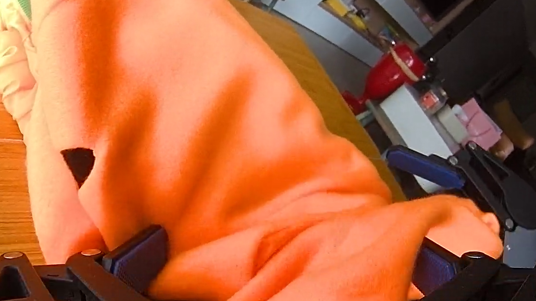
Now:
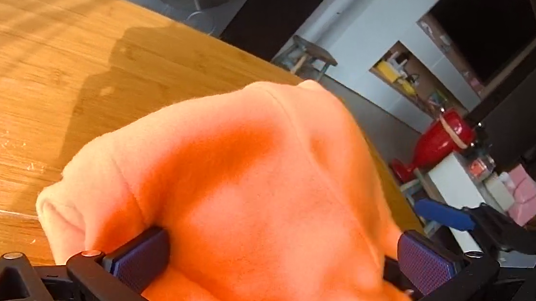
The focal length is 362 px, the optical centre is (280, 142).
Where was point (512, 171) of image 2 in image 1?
[465, 104]
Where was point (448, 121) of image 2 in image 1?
[399, 54]
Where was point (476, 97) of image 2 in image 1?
[428, 32]
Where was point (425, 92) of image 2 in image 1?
[375, 26]
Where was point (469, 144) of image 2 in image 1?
[421, 77]
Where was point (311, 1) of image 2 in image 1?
out of view
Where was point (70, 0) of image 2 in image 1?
out of view
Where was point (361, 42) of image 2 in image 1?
out of view
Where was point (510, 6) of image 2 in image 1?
out of view
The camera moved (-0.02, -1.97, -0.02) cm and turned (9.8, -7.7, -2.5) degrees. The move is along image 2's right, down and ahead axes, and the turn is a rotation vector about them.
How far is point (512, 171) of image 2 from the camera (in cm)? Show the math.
Match in image 1: (465, 104)
Lens distortion: too large to triangulate
Estimated depth ≈ 178.2 cm
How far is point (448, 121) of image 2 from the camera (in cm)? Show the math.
Match in image 1: (399, 54)
Lens distortion: too large to triangulate
Estimated depth ≈ 177.8 cm
